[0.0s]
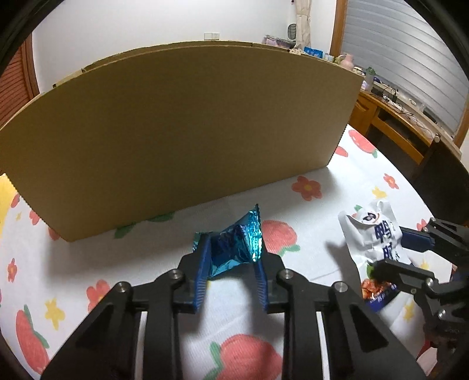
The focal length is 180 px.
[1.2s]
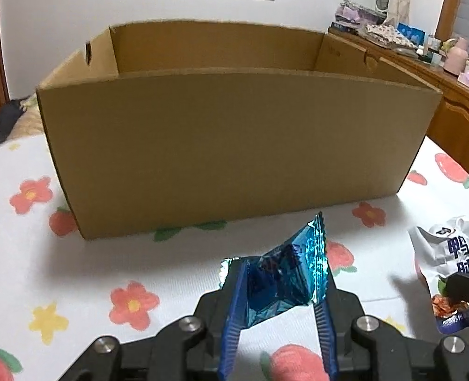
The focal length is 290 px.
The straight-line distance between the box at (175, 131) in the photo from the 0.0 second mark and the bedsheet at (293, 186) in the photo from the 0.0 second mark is 13 cm.
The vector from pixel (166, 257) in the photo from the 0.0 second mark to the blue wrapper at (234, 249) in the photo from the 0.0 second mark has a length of 5 cm.
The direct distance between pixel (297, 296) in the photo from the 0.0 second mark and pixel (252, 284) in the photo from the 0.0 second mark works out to 6 cm.
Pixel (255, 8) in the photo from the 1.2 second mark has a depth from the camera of 177 cm.
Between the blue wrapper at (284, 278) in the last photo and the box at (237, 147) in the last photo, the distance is 10 cm.
